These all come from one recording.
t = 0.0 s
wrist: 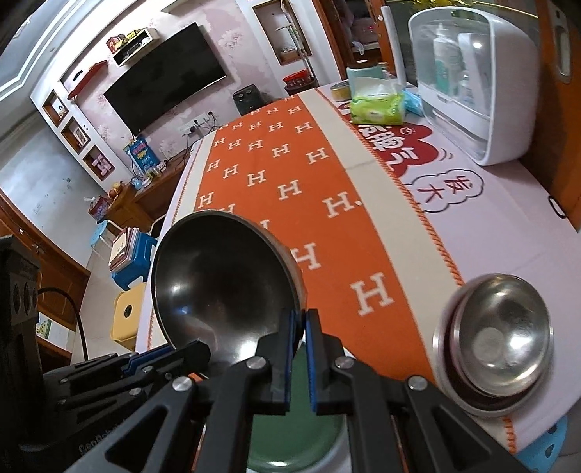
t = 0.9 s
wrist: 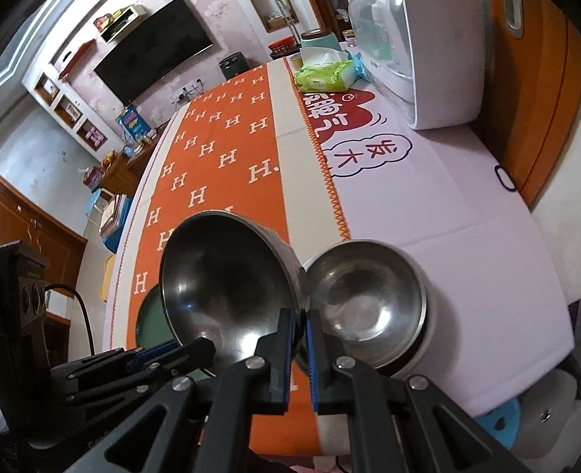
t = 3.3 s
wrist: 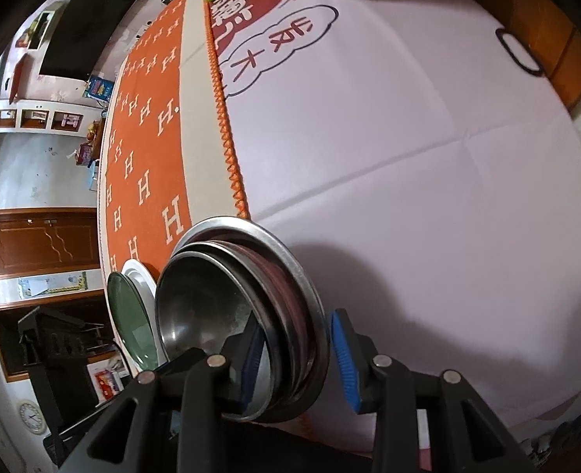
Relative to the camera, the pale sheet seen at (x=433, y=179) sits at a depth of 13 cm.
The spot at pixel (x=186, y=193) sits 25 cm from the camera.
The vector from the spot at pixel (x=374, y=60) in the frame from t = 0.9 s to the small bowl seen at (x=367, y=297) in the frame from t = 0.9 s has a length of 39 cm.
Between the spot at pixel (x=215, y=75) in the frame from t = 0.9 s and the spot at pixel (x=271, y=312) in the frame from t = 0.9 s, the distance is 235 cm.
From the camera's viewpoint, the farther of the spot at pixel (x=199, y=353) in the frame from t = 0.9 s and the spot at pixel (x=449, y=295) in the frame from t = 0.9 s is the spot at pixel (x=449, y=295) in the frame from t = 0.9 s.
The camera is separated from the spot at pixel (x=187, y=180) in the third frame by 25 cm.
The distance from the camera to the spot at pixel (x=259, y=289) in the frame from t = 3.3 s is 11 cm.
